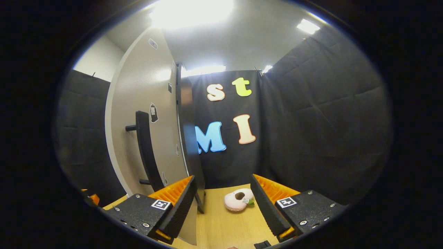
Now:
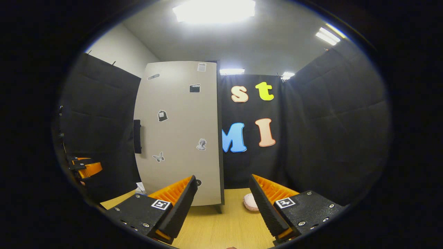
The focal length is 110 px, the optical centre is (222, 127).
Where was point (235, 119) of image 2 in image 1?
[213, 118]
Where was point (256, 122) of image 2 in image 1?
[234, 119]
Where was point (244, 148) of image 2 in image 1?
[223, 147]
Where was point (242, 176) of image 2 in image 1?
[223, 176]
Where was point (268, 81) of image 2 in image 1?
[245, 76]
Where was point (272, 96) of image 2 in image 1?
[249, 91]
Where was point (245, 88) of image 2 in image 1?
[221, 85]
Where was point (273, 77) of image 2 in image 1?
[250, 72]
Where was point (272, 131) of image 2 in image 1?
[251, 128]
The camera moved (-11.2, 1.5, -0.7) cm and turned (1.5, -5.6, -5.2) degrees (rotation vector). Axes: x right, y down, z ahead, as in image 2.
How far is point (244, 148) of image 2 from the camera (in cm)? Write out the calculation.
Same point in image 1: (223, 147)
Lens distortion: too large to triangulate
Estimated depth ≈ 96.7 cm
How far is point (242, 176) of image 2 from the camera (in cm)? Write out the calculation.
Same point in image 1: (223, 176)
Lens distortion: too large to triangulate
Estimated depth ≈ 91.1 cm
